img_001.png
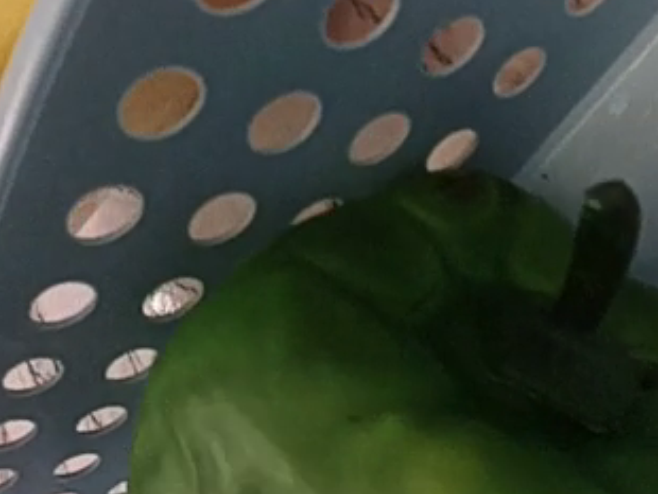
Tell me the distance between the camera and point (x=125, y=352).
The depth of point (x=125, y=352) is 94 millimeters.

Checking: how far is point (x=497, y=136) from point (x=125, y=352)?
A straight line from point (x=497, y=136) to point (x=125, y=352) would be 58 millimeters long.

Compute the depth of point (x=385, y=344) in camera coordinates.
Along the camera's viewing axis, point (x=385, y=344) is 72 millimeters out.

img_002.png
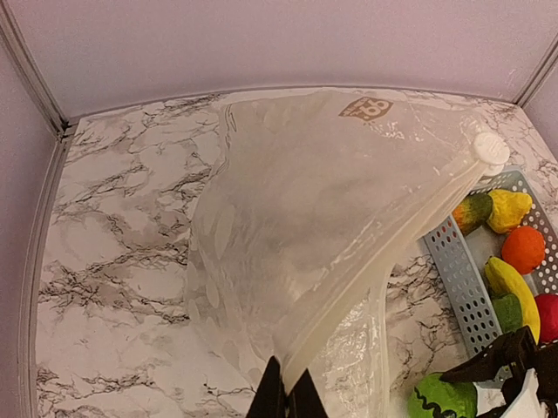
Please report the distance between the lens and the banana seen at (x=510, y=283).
The banana seen at (x=510, y=283) appears at a camera distance of 305 millimeters.

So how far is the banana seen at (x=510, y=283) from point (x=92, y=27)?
The distance of the banana seen at (x=510, y=283) from point (x=92, y=27) is about 750 millimeters.

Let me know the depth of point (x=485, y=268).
Point (x=485, y=268) sits 359 millimeters from the camera.

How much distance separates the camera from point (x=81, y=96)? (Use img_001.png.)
Point (x=81, y=96) sits 60 millimeters from the camera.

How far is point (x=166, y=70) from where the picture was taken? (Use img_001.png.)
As far as I can tell, point (x=166, y=70) is 63 millimeters from the camera.

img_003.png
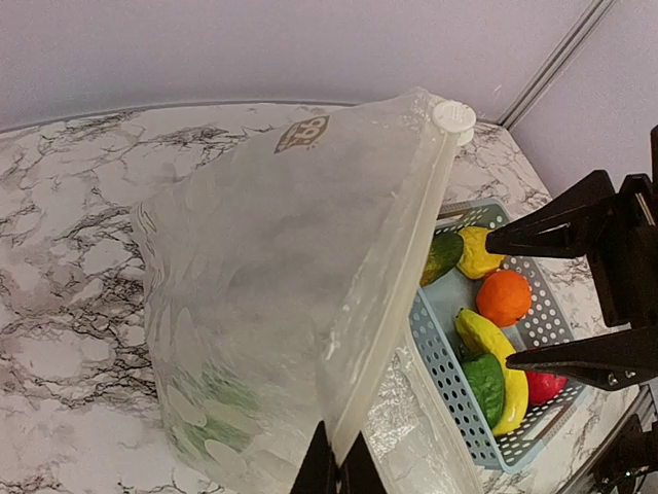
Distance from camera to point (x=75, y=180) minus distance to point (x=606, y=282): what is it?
The depth of point (x=75, y=180) exceeds that of point (x=606, y=282) by 186 millimeters.

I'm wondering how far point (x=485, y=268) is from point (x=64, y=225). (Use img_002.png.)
A string stretched from point (x=64, y=225) to point (x=485, y=268) would measure 636 millimeters.

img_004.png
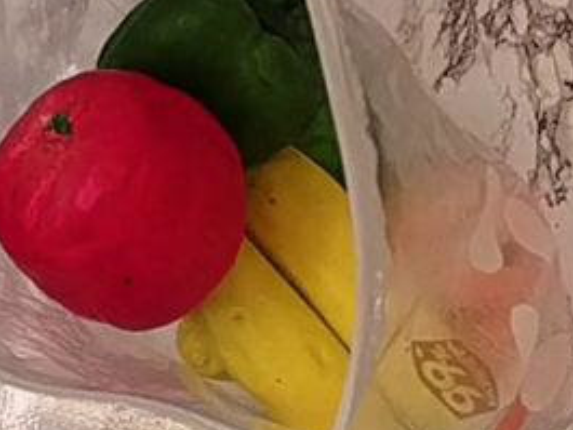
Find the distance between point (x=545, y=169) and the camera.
As far as I can tell, point (x=545, y=169) is 387 millimeters from the camera.

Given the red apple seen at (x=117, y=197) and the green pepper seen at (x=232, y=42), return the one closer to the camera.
Between the red apple seen at (x=117, y=197) and the green pepper seen at (x=232, y=42), the one that comes first in depth is the red apple.

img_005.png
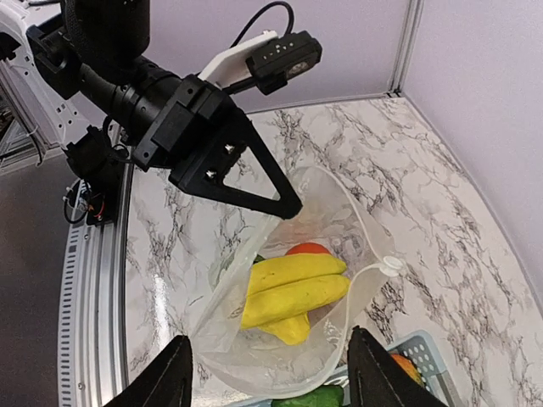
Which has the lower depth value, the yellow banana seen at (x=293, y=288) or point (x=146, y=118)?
From the camera's viewpoint, the closer of the yellow banana seen at (x=293, y=288) and point (x=146, y=118) is point (x=146, y=118).

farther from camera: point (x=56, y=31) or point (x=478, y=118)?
When point (x=56, y=31) and point (x=478, y=118) are compared by camera distance, the farther is point (x=478, y=118).

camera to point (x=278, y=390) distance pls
Along the camera's viewing axis, point (x=278, y=390) is 208 millimeters out.

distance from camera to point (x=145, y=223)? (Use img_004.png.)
The z-distance from the camera to point (x=145, y=223) is 185 millimeters.

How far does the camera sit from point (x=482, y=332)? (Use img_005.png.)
As far as I can tell, point (x=482, y=332) is 346 millimeters from the camera.

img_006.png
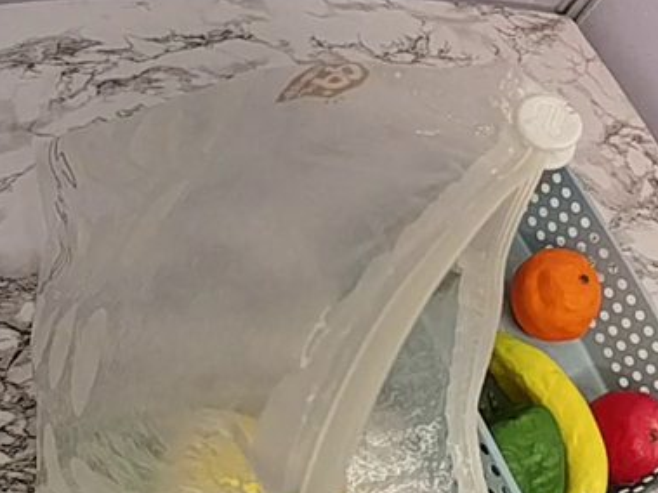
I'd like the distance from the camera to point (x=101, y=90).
Measured from the camera, point (x=101, y=90) is 434 millimeters away.

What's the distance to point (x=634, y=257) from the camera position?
From the lens, point (x=634, y=257) is about 570 millimeters away.

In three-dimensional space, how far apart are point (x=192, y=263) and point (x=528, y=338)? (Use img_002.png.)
The real-world distance between point (x=192, y=263) and point (x=528, y=338) is approximately 379 millimeters.

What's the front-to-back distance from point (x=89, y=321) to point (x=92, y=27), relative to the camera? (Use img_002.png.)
The extra depth of point (x=92, y=27) over point (x=89, y=321) is 49 millimeters.

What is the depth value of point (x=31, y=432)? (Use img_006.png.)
The depth of point (x=31, y=432) is 305 millimeters.

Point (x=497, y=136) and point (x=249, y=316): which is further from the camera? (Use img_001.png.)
Looking at point (x=497, y=136) and point (x=249, y=316), the one further back is point (x=497, y=136).

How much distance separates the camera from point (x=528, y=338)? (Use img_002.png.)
Point (x=528, y=338) has a depth from the camera of 193 millimeters.

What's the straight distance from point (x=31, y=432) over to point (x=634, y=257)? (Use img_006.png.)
The vector from point (x=31, y=432) to point (x=634, y=257) has a length of 575 millimeters.

